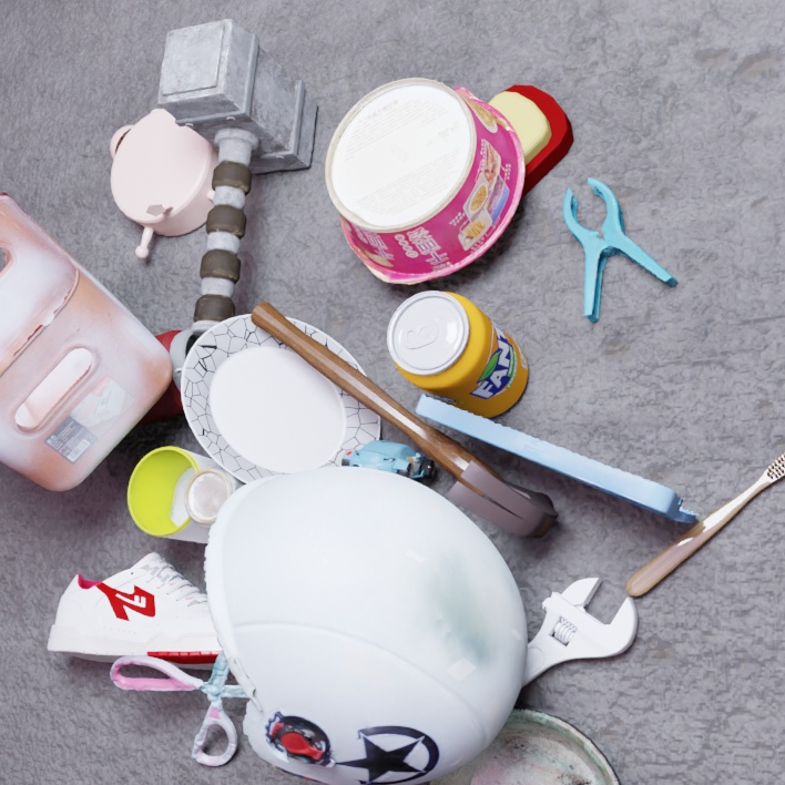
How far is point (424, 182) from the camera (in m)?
0.851
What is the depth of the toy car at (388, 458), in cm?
86.9
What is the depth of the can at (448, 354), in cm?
84.0
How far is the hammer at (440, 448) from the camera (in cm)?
86.2
